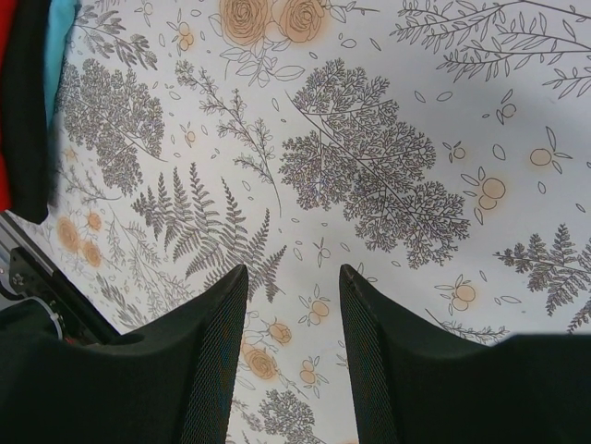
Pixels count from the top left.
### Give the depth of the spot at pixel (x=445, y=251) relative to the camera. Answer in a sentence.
The camera sees the spot at pixel (x=445, y=251) at a depth of 20.1 cm.

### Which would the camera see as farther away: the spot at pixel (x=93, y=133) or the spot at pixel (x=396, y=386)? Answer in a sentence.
Depth comparison of the spot at pixel (x=93, y=133) and the spot at pixel (x=396, y=386): the farther is the spot at pixel (x=93, y=133).

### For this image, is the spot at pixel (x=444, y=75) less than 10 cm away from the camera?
No

